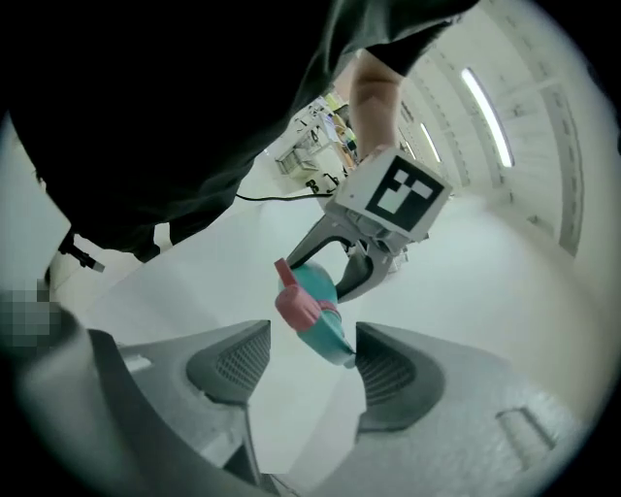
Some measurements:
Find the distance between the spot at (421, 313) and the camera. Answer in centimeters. 105
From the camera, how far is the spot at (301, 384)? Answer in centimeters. 32
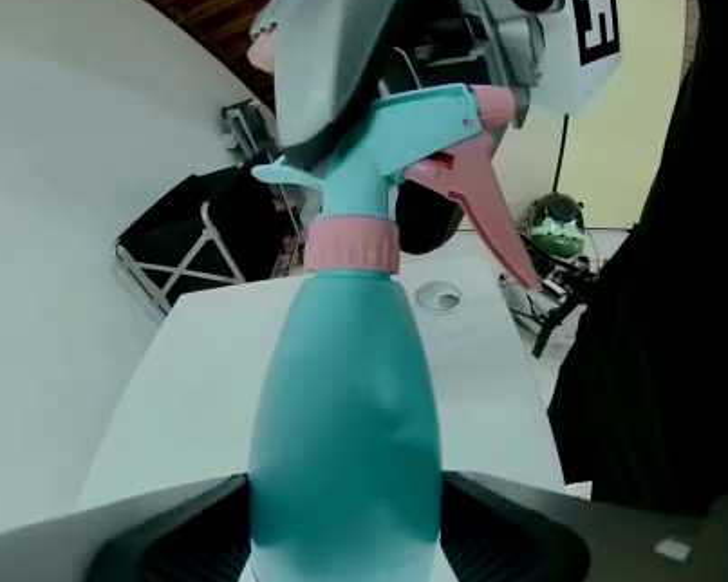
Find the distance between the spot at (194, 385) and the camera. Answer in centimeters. 34
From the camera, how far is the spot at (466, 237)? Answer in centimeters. 192
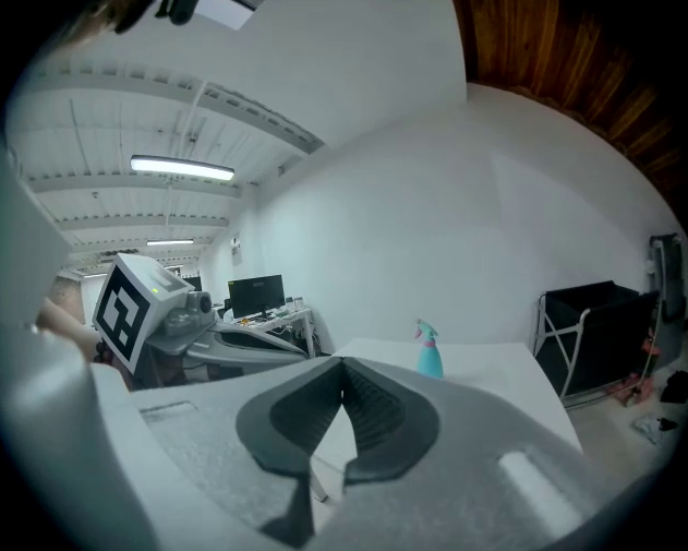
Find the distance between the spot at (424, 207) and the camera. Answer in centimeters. 119
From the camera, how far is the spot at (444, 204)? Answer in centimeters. 111
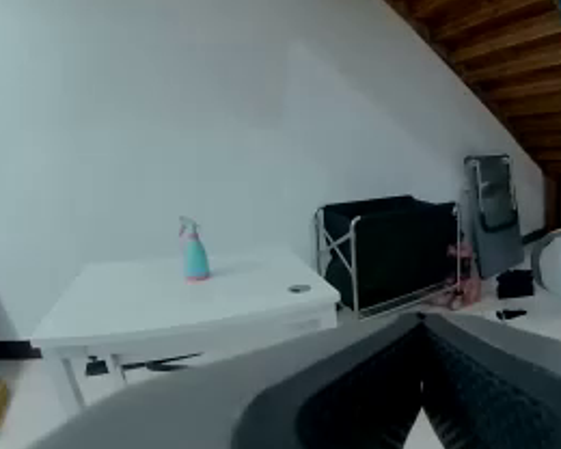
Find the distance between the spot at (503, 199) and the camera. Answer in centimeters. 247
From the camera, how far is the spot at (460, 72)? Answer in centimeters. 230
